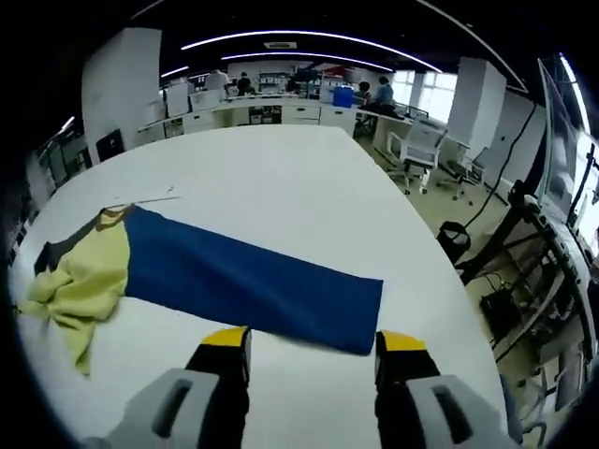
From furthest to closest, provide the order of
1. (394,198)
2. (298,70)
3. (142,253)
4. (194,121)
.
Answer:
(298,70)
(194,121)
(394,198)
(142,253)

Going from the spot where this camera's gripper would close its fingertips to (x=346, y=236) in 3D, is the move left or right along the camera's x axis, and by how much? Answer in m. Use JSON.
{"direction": "right", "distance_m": 0.040}

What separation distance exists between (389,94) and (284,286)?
479.9 centimetres

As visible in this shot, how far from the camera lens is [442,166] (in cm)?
302.0

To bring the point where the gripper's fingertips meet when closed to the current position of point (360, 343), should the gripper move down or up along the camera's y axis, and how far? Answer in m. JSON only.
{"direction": "down", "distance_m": 0.040}

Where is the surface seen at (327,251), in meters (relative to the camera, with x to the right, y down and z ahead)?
(0.022, 0.015, 0.243)

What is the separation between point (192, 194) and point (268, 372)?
0.34 meters

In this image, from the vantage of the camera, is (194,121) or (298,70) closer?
(194,121)

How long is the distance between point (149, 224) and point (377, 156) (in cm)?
314.2

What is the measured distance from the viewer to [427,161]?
5.651 feet

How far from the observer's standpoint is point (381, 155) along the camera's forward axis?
2825 mm

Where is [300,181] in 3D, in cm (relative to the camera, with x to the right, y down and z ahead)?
(-1.6, -11.4, 37.4)

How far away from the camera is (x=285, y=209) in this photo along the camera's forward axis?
0.30 meters

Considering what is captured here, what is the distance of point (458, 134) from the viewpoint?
250.5 centimetres

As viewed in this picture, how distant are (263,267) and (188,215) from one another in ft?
0.57

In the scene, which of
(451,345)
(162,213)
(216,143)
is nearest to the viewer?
(451,345)

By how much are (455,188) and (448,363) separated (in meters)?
3.39

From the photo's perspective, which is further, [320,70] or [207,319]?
[320,70]

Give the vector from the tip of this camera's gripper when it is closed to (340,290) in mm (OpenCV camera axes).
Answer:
(21, -2, 72)

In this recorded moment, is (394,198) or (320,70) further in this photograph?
(320,70)

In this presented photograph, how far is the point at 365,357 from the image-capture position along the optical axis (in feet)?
0.49

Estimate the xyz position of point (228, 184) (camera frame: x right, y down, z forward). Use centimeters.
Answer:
(-15.7, -10.7, 35.4)

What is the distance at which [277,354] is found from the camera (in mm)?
150

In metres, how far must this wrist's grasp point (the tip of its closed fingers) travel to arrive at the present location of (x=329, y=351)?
0.05

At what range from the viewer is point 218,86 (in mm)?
2759

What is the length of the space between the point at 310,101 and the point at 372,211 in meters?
2.48

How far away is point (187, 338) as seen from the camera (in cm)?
14.6
